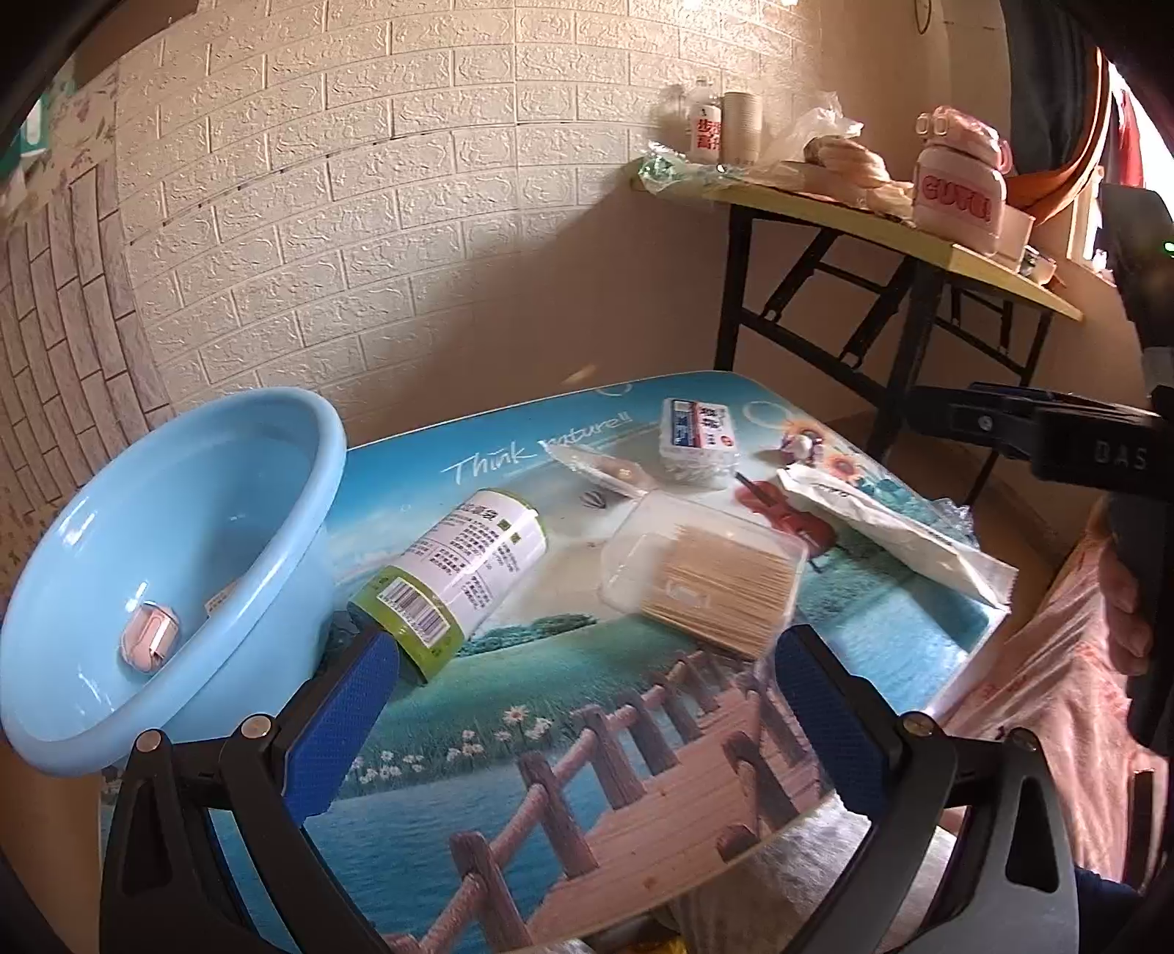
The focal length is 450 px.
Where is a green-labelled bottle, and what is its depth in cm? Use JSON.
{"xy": [456, 573], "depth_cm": 17.8}
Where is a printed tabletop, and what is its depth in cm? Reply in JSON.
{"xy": [513, 792], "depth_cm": 14.5}
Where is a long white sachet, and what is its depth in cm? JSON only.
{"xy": [894, 535], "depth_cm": 22.2}
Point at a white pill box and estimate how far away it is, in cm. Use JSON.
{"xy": [698, 439], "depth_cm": 28.6}
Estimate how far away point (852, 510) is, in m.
0.240
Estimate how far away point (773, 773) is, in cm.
14.4
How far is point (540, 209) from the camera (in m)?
0.628
